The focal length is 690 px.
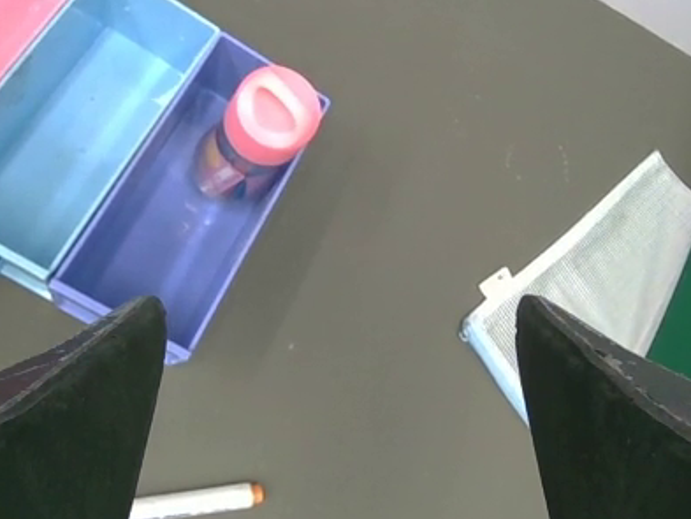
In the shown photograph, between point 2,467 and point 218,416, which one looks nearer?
point 2,467

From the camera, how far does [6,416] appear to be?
85 millimetres

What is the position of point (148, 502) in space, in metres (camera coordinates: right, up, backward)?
(-0.107, -0.132, -0.385)

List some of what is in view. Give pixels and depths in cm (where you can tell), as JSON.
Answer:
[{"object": "white mesh pouch", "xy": [603, 291]}, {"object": "pink-capped tube", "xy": [271, 125], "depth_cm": 32.2}]

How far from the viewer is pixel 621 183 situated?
21.22 inches

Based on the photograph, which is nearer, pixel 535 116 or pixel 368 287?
pixel 368 287

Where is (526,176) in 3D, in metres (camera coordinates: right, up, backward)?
(0.137, 0.062, -0.514)

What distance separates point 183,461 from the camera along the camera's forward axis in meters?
0.401

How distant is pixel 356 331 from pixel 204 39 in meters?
0.203

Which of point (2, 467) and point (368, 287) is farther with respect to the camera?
point (368, 287)

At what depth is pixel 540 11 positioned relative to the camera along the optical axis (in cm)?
55.3

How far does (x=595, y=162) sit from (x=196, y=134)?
30.9 centimetres

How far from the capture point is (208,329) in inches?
16.54

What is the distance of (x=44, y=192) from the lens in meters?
0.402

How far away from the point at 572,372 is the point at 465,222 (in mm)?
383

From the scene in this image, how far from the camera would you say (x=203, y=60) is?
388 millimetres

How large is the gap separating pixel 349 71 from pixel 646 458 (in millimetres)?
432

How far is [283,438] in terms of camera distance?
421 millimetres
